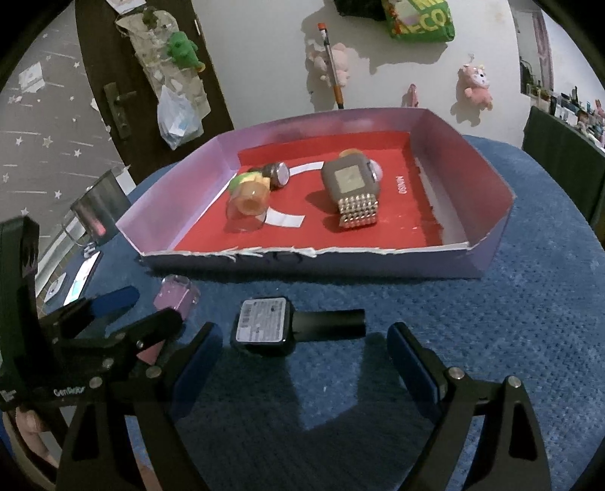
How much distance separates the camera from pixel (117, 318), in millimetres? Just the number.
183

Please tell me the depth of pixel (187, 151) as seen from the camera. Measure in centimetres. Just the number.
93.1

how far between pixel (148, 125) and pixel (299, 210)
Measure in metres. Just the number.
0.932

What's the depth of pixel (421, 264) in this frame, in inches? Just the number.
4.9

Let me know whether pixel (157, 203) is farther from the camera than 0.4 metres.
no

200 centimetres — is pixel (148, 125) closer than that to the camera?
yes

